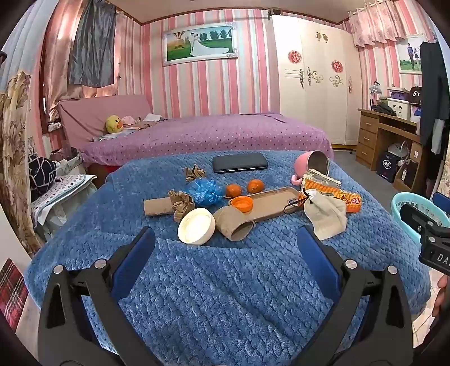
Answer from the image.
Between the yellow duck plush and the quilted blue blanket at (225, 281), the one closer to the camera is the quilted blue blanket.
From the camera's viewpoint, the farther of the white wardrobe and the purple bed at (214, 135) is the white wardrobe.
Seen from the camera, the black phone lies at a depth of 49.3 cm.
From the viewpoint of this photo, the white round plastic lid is 24.9 cm away.
